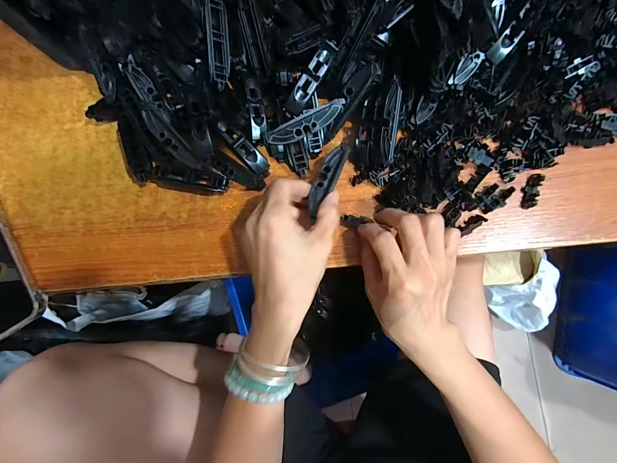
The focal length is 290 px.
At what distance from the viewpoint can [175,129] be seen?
0.950 feet

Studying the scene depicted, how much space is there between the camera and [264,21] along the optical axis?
27.5cm

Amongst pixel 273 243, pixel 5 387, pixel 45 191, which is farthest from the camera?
pixel 45 191

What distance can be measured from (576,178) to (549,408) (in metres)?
0.82

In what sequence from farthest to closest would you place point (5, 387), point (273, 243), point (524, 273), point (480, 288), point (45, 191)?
point (524, 273) > point (480, 288) > point (45, 191) > point (5, 387) > point (273, 243)

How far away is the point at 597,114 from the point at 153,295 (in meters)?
0.90

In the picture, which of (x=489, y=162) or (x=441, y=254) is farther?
(x=489, y=162)

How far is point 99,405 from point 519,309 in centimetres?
84.9

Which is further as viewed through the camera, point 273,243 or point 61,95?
point 61,95

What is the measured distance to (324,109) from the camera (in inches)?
10.65

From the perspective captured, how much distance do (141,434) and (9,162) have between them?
32.1 centimetres

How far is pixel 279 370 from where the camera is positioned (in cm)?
24.6

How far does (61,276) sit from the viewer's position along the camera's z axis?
306 millimetres

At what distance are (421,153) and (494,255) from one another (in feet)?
1.66

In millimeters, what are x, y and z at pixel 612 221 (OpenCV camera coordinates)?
(280, -10, 271)

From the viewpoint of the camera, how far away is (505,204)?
28.0 centimetres

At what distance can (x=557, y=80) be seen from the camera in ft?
0.89

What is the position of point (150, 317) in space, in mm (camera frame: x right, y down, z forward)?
(-333, 180, 621)

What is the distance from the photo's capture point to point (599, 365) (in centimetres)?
75.4

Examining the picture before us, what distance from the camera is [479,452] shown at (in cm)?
26.1

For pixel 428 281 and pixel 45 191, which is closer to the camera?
pixel 428 281

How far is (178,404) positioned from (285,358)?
147mm

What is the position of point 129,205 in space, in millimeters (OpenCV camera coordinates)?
(-186, -27, 307)
